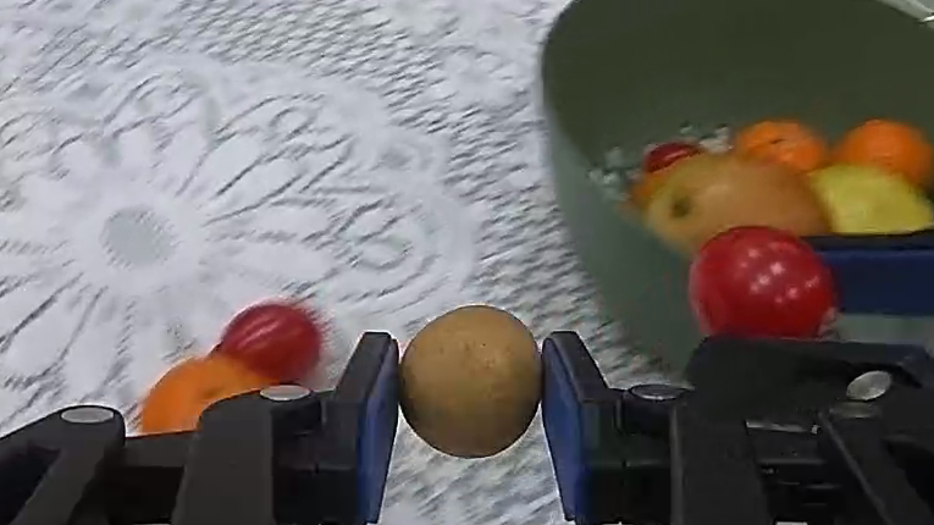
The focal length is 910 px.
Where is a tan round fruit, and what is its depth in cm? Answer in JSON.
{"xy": [471, 372], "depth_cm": 14.4}
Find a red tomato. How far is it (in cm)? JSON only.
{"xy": [756, 280], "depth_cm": 17.5}
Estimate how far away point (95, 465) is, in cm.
8.3
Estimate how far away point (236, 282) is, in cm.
33.1
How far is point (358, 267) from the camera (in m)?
0.343
